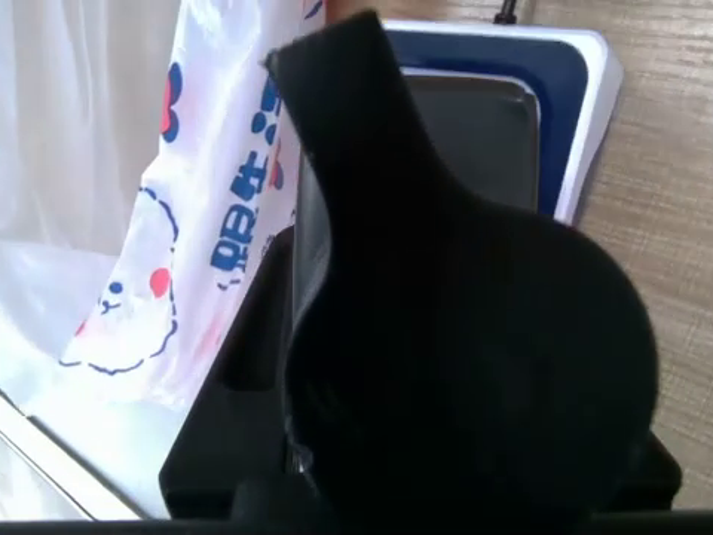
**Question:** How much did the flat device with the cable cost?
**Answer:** Can't tell from the photo.

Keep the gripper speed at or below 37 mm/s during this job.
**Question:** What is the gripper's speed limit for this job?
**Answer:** 37 mm/s

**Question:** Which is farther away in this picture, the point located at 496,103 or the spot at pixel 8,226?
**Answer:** The spot at pixel 8,226.

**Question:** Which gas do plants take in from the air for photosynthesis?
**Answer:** Carbon dioxide

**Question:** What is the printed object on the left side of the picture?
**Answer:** It is a white plastic bag.

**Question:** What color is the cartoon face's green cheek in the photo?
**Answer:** Red

